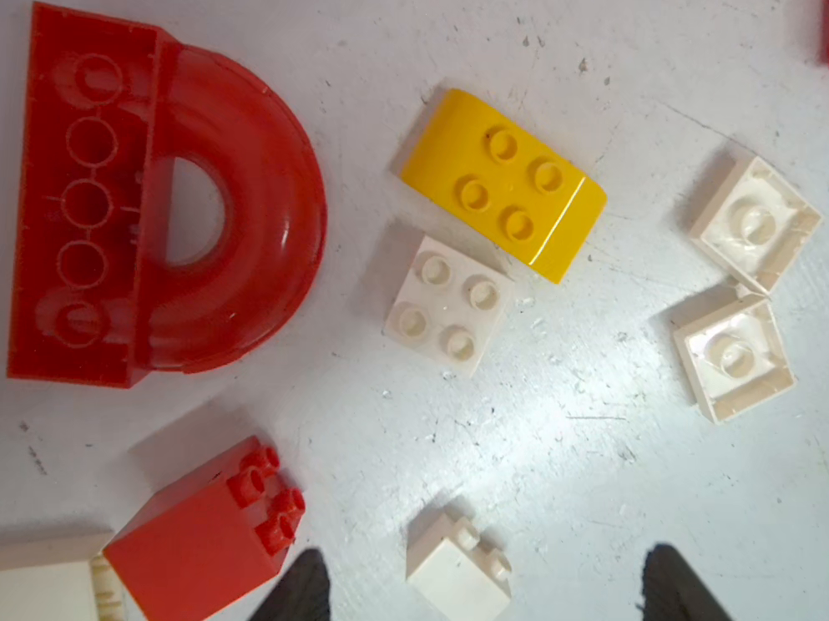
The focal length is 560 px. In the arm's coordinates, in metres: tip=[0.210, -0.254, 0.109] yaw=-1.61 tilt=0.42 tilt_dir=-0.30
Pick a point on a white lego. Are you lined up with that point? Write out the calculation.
White lego: at (449, 310)
Where the gripper would land: (444, 407)
Error right in the image: about 0.001 m
Error up in the image: about 0.034 m
Image right, in the arm's axes = (cos(yaw), sin(yaw)) = (cos(-1.61), sin(-1.61)) = (-0.039, -0.999)
Image up, in the arm's axes = (-sin(yaw), cos(yaw)) = (0.999, -0.039)
Move = error right * image right + error up * image up = 0.001 * (-0.039, -0.999) + 0.034 * (0.999, -0.039) = (0.034, -0.002) m
Goal = tip + move = (0.210, -0.254) + (0.034, -0.002) = (0.244, -0.256) m
Distance to move = sqrt(0.034^2 + (-0.002)^2) = 0.034 m
Lined up (within 0.02 m)? 0.034 >= 0.02, so no
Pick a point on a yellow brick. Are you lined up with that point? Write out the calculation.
Yellow brick: at (482, 167)
Where the gripper would land: (444, 407)
Error right in the image: about 0.011 m
Error up in the image: about 0.073 m
Image right, in the arm's axes = (cos(yaw), sin(yaw)) = (cos(-1.61), sin(-1.61)) = (-0.039, -0.999)
Image up, in the arm's axes = (-sin(yaw), cos(yaw)) = (0.999, -0.039)
Move = error right * image right + error up * image up = 0.011 * (-0.039, -0.999) + 0.073 * (0.999, -0.039) = (0.072, -0.014) m
Goal = tip + move = (0.210, -0.254) + (0.072, -0.014) = (0.282, -0.268) m
Distance to move = sqrt(0.072^2 + (-0.014)^2) = 0.073 m
Lined up (within 0.02 m)? 0.073 >= 0.02, so no
